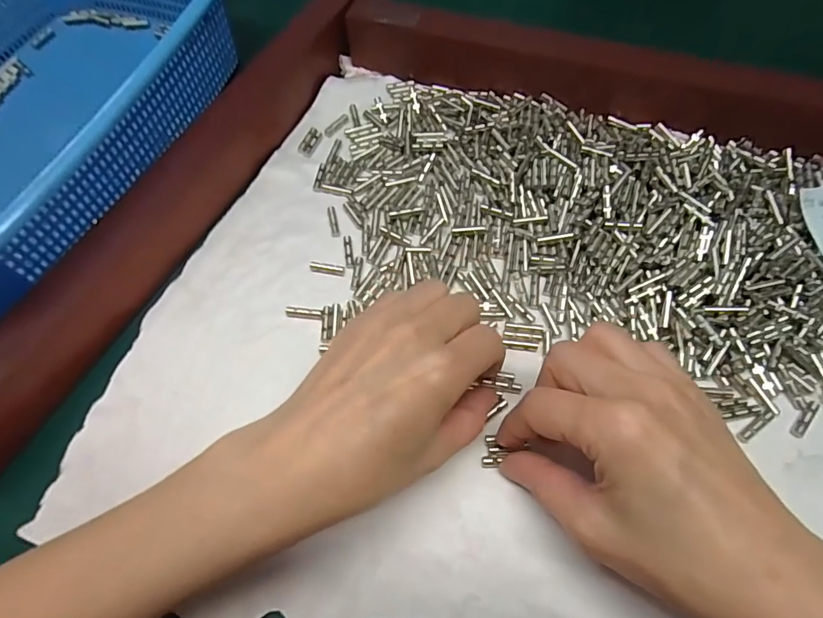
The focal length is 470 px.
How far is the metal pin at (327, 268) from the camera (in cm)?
27.4
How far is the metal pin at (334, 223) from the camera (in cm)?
28.9
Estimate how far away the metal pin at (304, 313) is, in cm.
26.4
